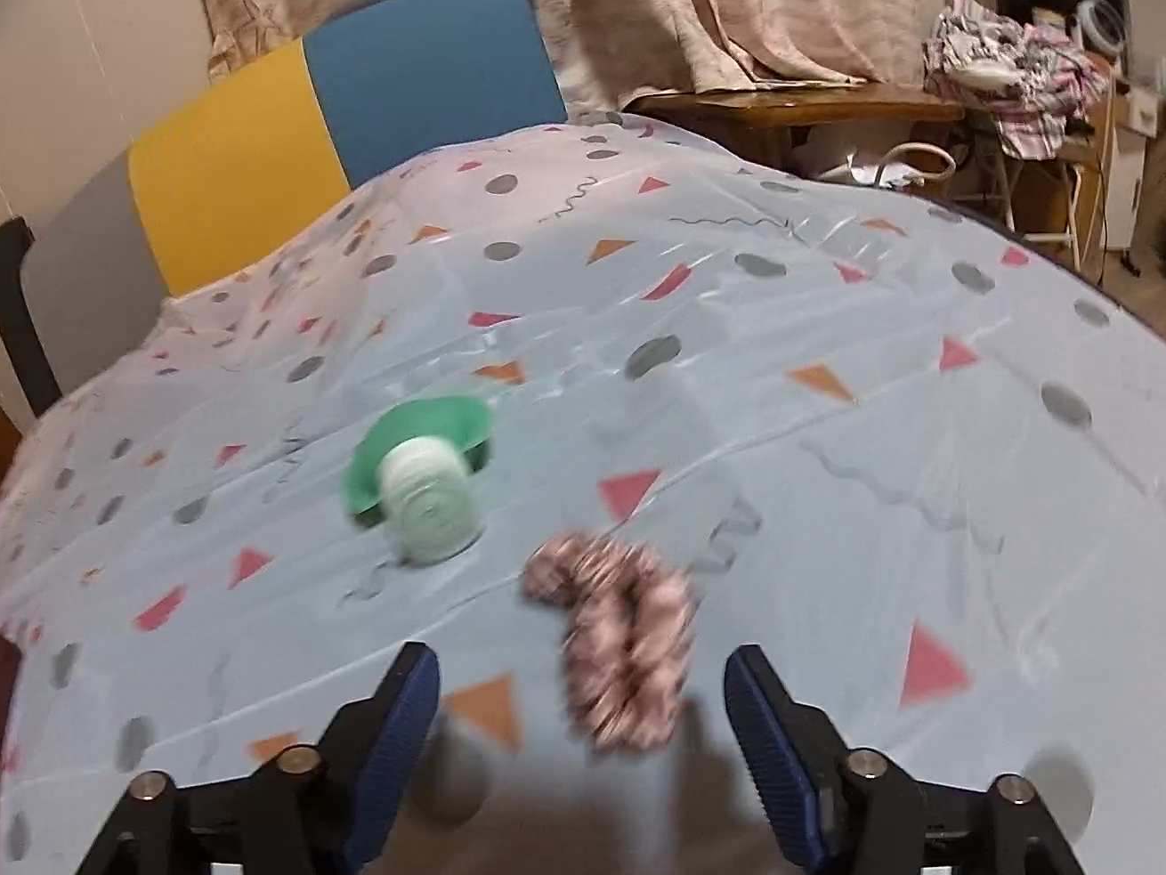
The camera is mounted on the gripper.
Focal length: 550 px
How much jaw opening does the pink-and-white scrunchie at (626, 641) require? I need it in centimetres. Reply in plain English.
From the image, the width of the pink-and-white scrunchie at (626, 641) is estimated at 4.1 centimetres.
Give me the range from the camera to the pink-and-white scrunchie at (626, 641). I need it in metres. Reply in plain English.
The pink-and-white scrunchie at (626, 641) lies at roughly 0.150 metres from the camera.
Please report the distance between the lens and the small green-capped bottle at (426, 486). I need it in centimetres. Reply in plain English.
The z-distance from the camera to the small green-capped bottle at (426, 486) is 19.7 centimetres.
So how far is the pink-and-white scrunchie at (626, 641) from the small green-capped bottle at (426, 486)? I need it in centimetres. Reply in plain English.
The direct distance between the pink-and-white scrunchie at (626, 641) and the small green-capped bottle at (426, 486) works out to 9.5 centimetres.
